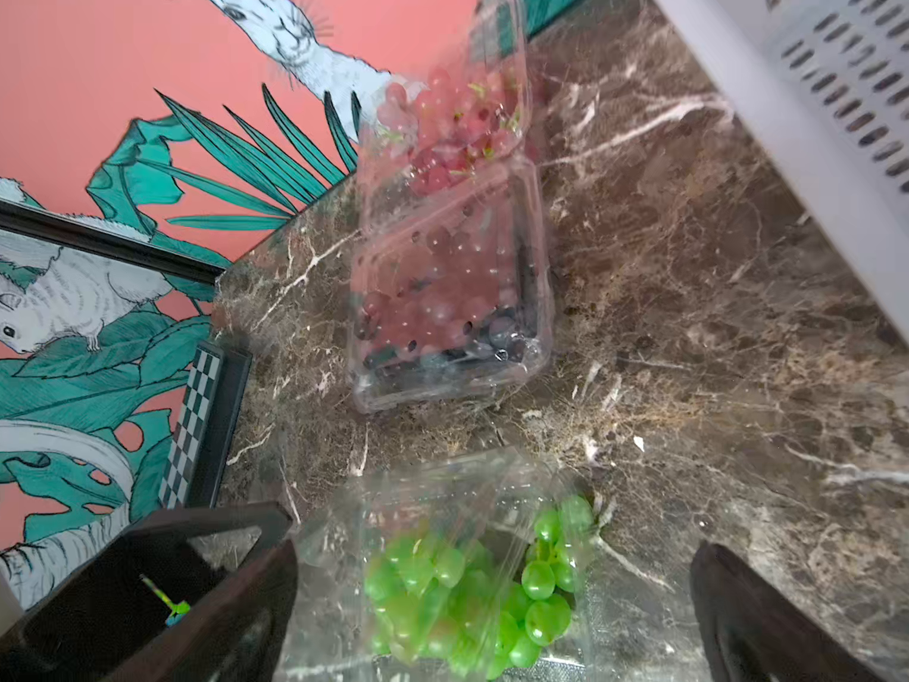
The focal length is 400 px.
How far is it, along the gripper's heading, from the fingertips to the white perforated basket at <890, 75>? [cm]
15.9 cm

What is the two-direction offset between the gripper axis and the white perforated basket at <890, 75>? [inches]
7.4 in right, then 4.2 in up

